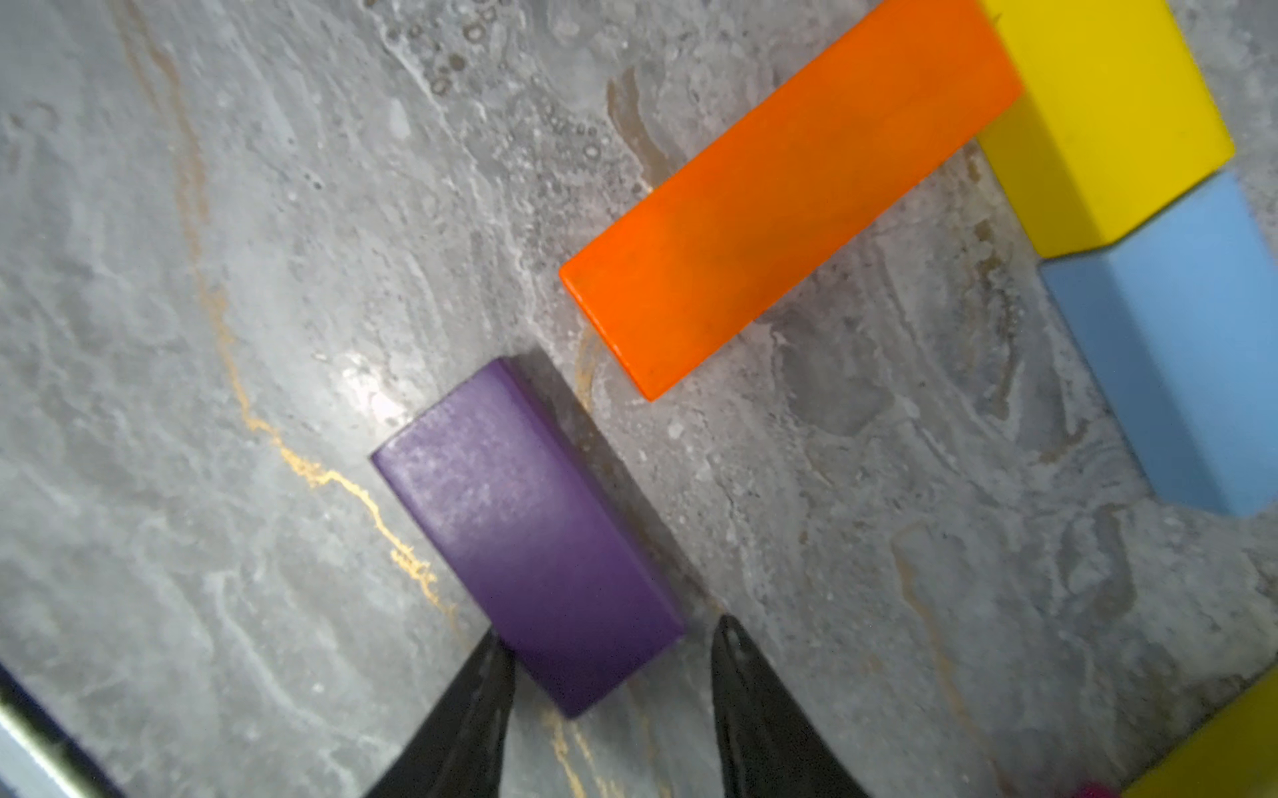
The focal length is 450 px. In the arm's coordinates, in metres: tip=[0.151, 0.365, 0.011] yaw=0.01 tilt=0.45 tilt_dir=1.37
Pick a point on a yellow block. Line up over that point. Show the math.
Yellow block: pixel (1107, 124)
Spot straight below the gripper: (621, 645)
Offset right in the image ≈ 0.090 m
Offset up in the image ≈ 0.098 m
Image right, in the arm's axes = (cos(yaw), sin(yaw)) = (cos(0.01), sin(0.01)) = (1.000, 0.010)
Image up, in the arm's axes = (-sin(yaw), cos(yaw)) = (-0.010, 1.000)
Move = offset right × image right + offset up × image up = 0.090 × (1.000, 0.010) + 0.098 × (-0.010, 1.000) = (0.089, 0.099) m
Goal = tip + move = (0.151, 0.365) + (0.089, 0.099) = (0.240, 0.464) m
Length of the move = √(0.089² + 0.099²) = 0.133 m
Already lined up (within 0.02 m)? 0.133 ≥ 0.02, so no
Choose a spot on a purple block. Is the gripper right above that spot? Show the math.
Purple block: pixel (525, 525)
Spot straight below the gripper: (621, 645)
Offset right in the image ≈ -0.020 m
Offset up in the image ≈ 0.027 m
Image right, in the arm's axes = (cos(yaw), sin(yaw)) = (cos(0.01), sin(0.01)) = (1.000, 0.010)
Image up, in the arm's axes = (-sin(yaw), cos(yaw)) = (-0.010, 1.000)
Move = offset right × image right + offset up × image up = -0.020 × (1.000, 0.010) + 0.027 × (-0.010, 1.000) = (-0.020, 0.027) m
Goal = tip + move = (0.151, 0.365) + (-0.020, 0.027) = (0.131, 0.392) m
Length of the move = √((-0.020)² + 0.027²) = 0.034 m
Lined up (within 0.02 m)? 0.034 ≥ 0.02, so no
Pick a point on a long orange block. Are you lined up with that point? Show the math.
Long orange block: pixel (781, 185)
Spot straight below the gripper: (621, 645)
Offset right in the image ≈ 0.027 m
Offset up in the image ≈ 0.086 m
Image right, in the arm's axes = (cos(yaw), sin(yaw)) = (cos(0.01), sin(0.01)) = (1.000, 0.010)
Image up, in the arm's axes = (-sin(yaw), cos(yaw)) = (-0.010, 1.000)
Move = offset right × image right + offset up × image up = 0.027 × (1.000, 0.010) + 0.086 × (-0.010, 1.000) = (0.026, 0.086) m
Goal = tip + move = (0.151, 0.365) + (0.026, 0.086) = (0.177, 0.451) m
Length of the move = √(0.026² + 0.086²) = 0.090 m
Lined up (within 0.02 m)? 0.090 ≥ 0.02, so no
